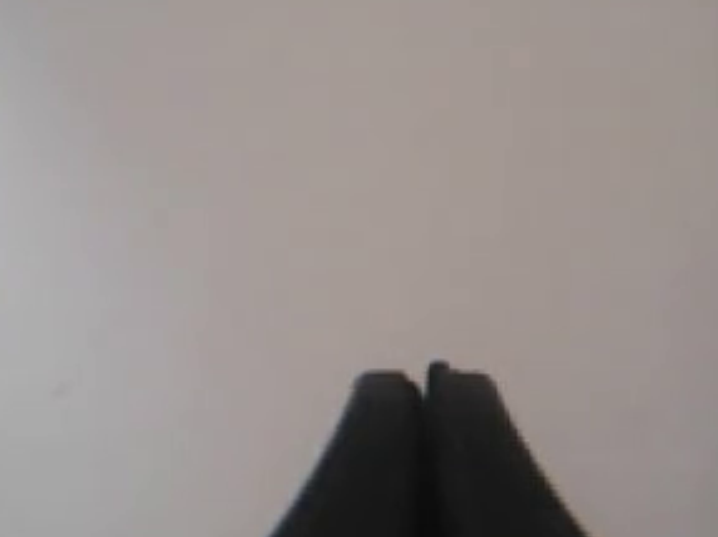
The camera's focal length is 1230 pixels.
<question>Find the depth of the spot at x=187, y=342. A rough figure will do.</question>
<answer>That's 29 cm.</answer>
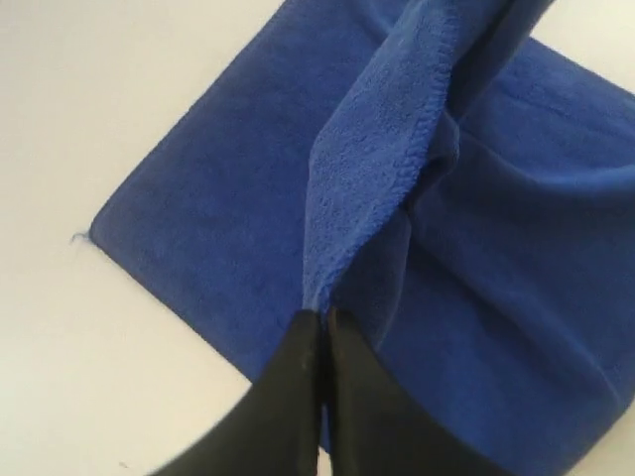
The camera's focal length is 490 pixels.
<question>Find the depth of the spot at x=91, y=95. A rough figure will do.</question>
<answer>That's 37 cm.</answer>
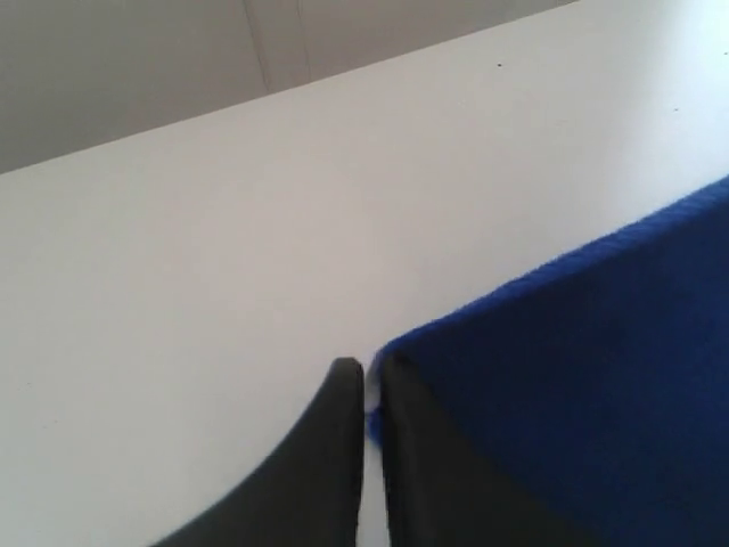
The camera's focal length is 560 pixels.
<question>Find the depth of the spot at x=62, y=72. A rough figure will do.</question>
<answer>That's 30 cm.</answer>
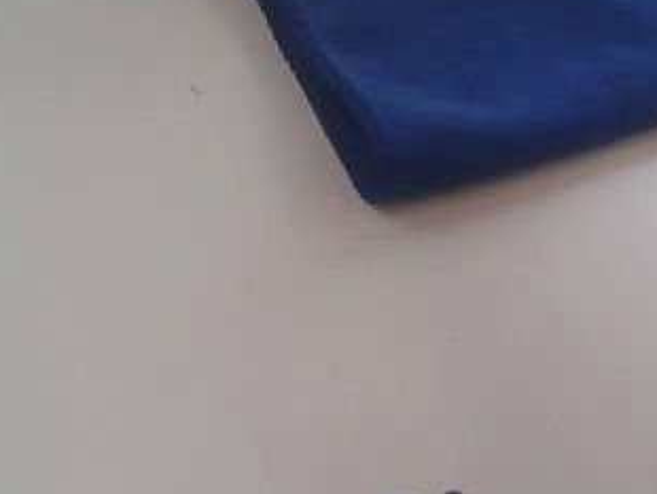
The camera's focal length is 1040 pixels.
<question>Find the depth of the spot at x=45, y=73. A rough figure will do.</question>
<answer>That's 37 cm.</answer>
